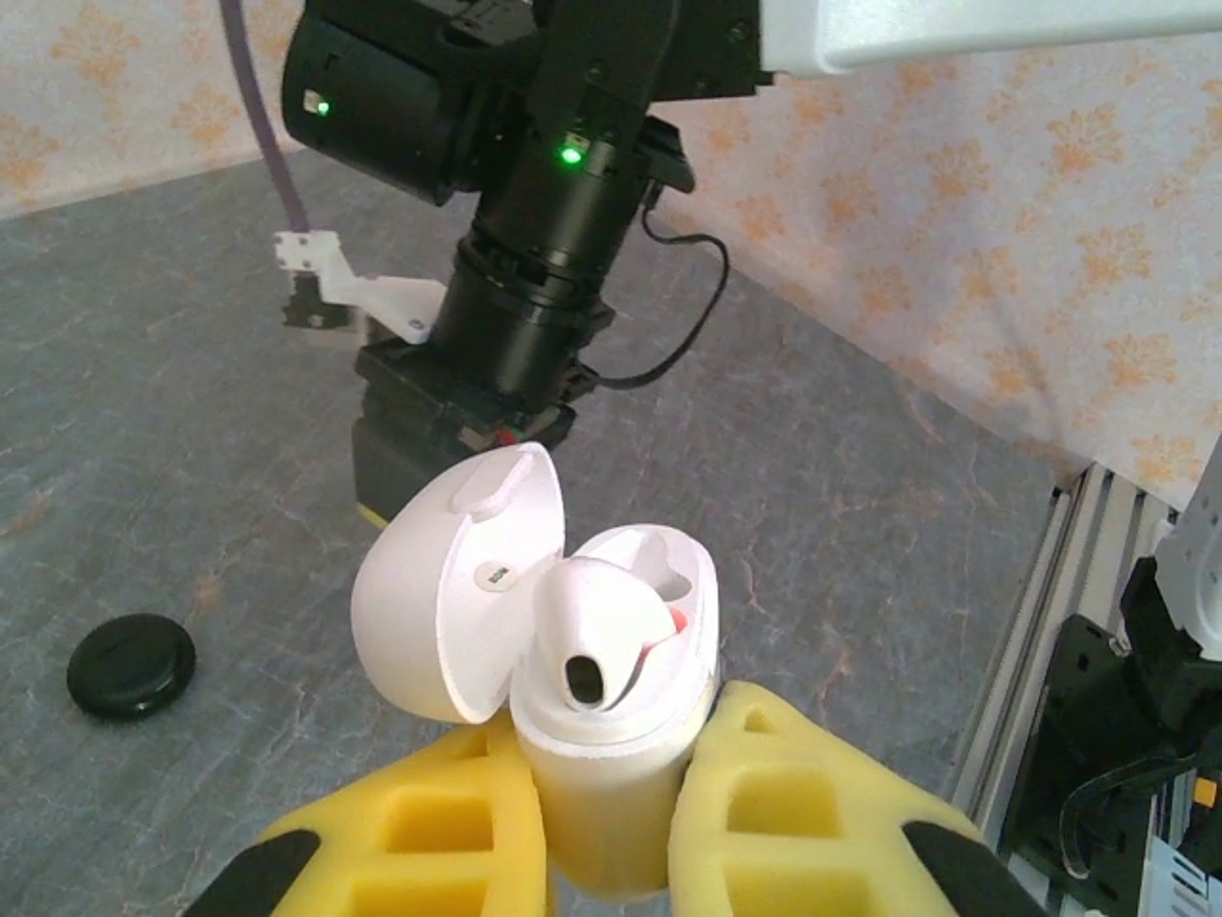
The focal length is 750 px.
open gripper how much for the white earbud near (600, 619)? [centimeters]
1.3 cm

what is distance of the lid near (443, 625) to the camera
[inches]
2.8 in

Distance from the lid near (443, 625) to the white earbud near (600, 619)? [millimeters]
15 mm

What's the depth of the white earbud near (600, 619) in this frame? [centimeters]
7.3 cm

